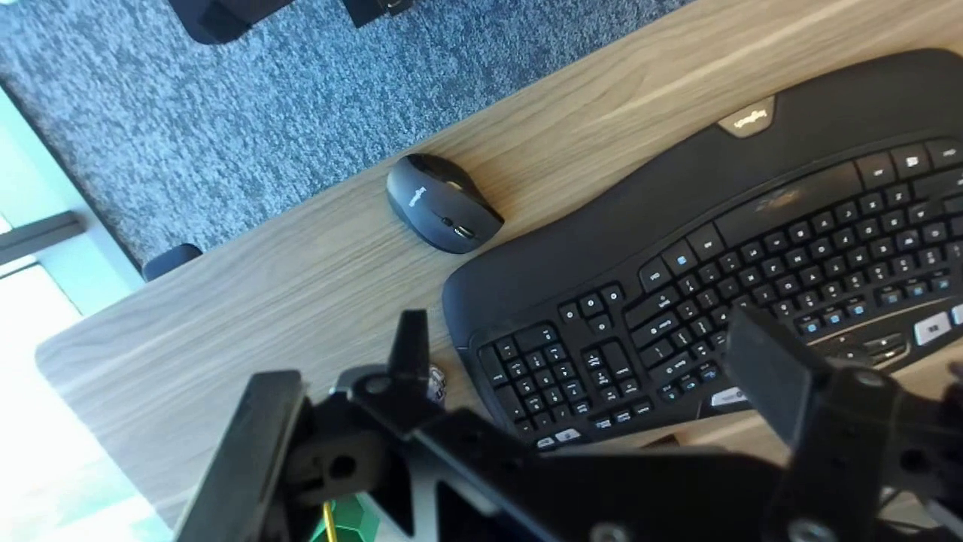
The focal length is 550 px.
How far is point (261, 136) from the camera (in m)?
1.235
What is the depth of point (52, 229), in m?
1.241
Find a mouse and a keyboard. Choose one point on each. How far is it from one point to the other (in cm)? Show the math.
Mouse: at (439, 204), depth ≈ 45.9 cm
Keyboard: at (791, 217), depth ≈ 43.7 cm
Difference across the image ≈ 28.0 cm
Depth difference = 45.9 - 43.7 = 2.2 cm
Total distance = √(difference across the image² + depth difference²) = √(28.0² + 2.2²) = 28.1 cm
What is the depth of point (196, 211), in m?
1.306
